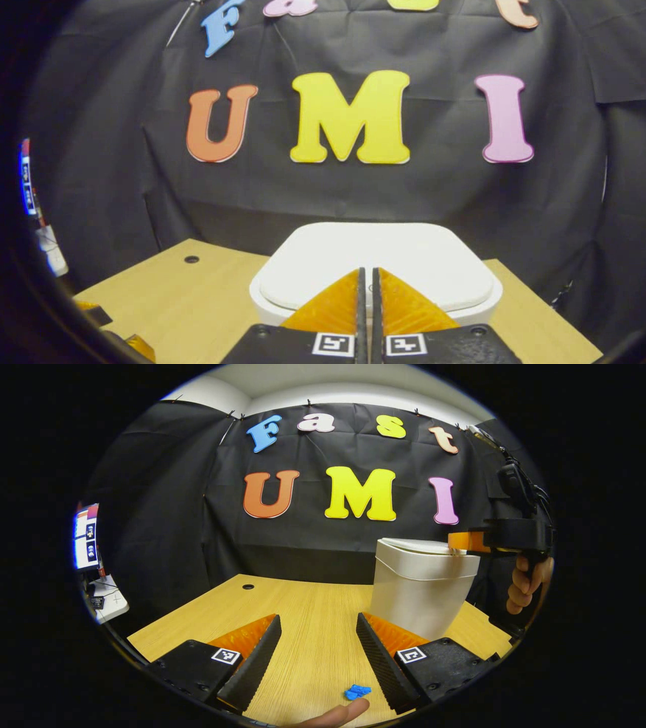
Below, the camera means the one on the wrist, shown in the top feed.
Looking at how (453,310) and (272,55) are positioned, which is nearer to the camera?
(453,310)

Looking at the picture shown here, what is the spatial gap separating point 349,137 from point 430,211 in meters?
0.331

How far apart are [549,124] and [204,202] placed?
119.7 centimetres

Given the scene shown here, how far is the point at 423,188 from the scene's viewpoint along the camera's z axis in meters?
0.601

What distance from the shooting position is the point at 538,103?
438 millimetres

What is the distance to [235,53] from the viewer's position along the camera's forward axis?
716 mm

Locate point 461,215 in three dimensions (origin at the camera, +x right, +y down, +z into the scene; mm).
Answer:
(384, 113, 577)

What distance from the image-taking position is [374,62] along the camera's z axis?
1.950 ft

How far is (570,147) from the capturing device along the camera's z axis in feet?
1.378

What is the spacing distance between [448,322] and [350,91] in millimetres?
655

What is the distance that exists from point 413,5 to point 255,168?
81.3 centimetres

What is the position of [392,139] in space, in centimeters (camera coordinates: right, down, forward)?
(18.7, -12.9, 60.9)

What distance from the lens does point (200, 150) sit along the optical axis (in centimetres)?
77.1

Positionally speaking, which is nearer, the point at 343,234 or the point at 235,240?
the point at 343,234

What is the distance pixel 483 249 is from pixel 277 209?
0.665 m

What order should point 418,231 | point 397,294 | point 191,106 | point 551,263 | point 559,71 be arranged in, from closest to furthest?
point 397,294 → point 418,231 → point 559,71 → point 551,263 → point 191,106

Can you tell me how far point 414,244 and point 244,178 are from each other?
61.8 centimetres

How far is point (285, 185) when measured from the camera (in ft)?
2.317

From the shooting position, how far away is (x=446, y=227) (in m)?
0.597

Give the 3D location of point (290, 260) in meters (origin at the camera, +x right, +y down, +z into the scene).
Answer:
(-0.032, 0.083, 0.211)

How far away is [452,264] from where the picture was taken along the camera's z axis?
179 millimetres

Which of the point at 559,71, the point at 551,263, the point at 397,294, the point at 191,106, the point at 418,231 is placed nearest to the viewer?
the point at 397,294
